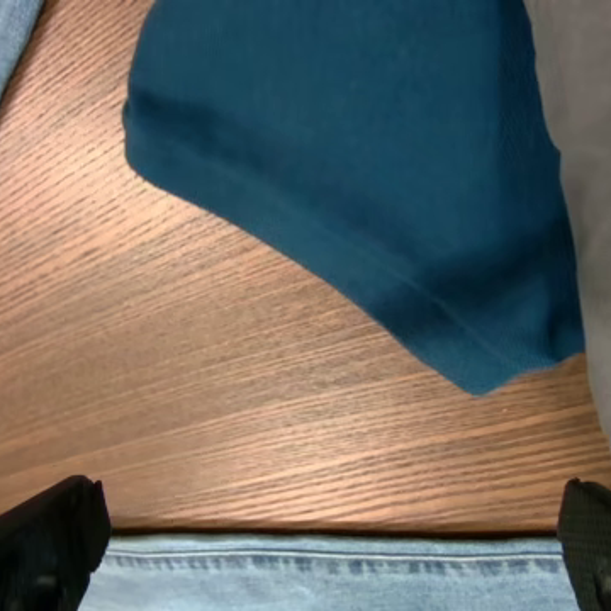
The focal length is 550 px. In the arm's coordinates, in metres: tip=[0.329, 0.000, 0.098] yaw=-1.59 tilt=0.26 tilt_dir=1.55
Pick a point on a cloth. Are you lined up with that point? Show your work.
Cloth: pixel (335, 119)
Going straight down, the gripper lands at: (409, 294)
Gap right in the picture: about -0.027 m
Gap up in the picture: about 0.052 m
Picture right, in the arm's axes = (cos(yaw), sin(yaw)) = (cos(-1.59), sin(-1.59)) = (-0.019, -1.000)
Picture up, in the arm's axes = (-sin(yaw), cos(yaw)) = (1.000, -0.019)
Move = gap right * picture right + gap up * picture up = -0.027 * (-0.019, -1.000) + 0.052 * (1.000, -0.019) = (0.053, 0.026) m
New position = tip + move = (0.329, 0.000) + (0.053, 0.026) = (0.382, 0.026) m
Distance to move = sqrt(0.053^2 + 0.026^2) = 0.059 m
Lined up (within 0.02 m)? 0.059 >= 0.02, so no
